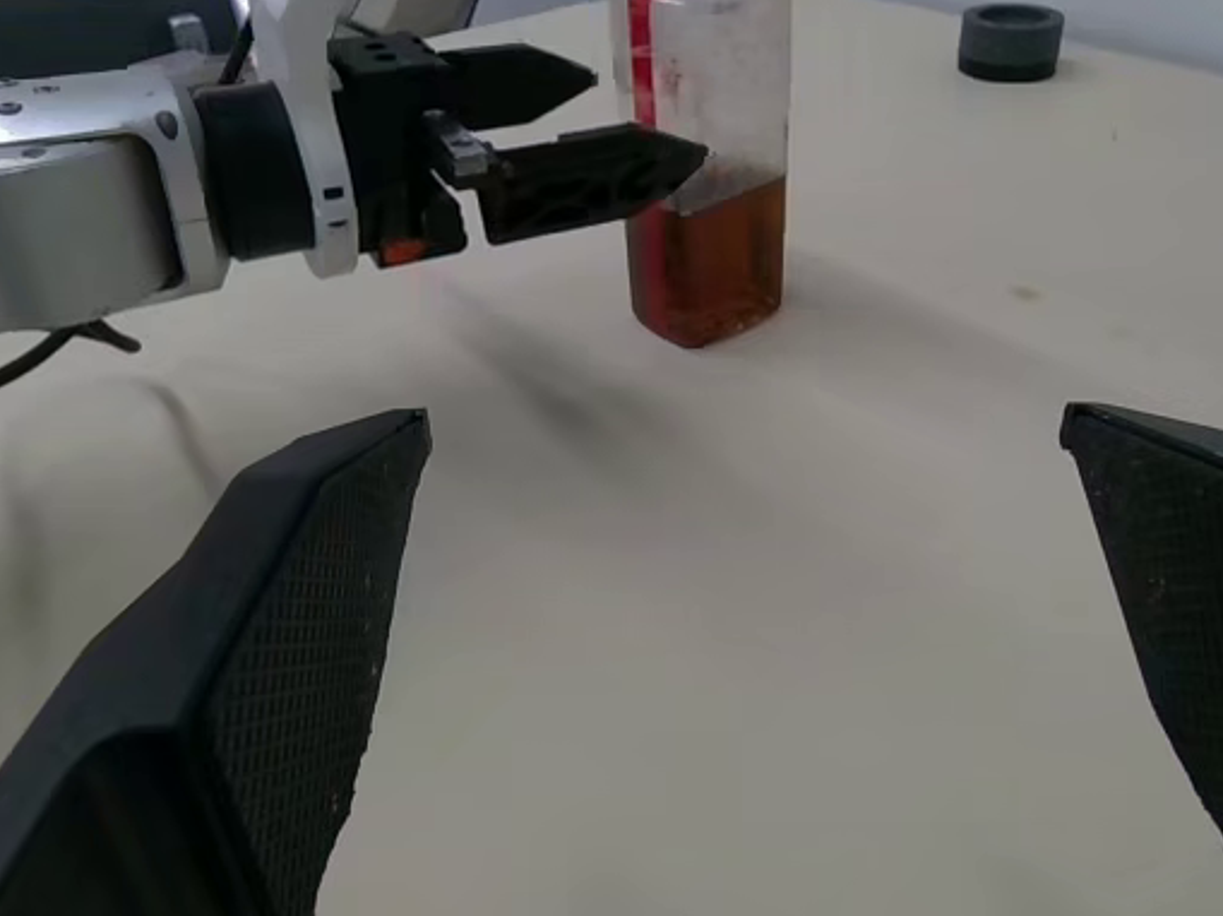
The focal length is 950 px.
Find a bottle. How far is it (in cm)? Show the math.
Position in the image: (712, 133)
Edges: (630, 112), (789, 112)
Apparent span = 789 - 630 = 159 px
True span ~ 5.8 cm
Depth = focal length * true span / apparent span = 950 * 5.8 / 159 = 34.7 cm
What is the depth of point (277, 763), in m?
0.065
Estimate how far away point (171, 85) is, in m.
0.258
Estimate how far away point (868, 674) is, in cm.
23.5
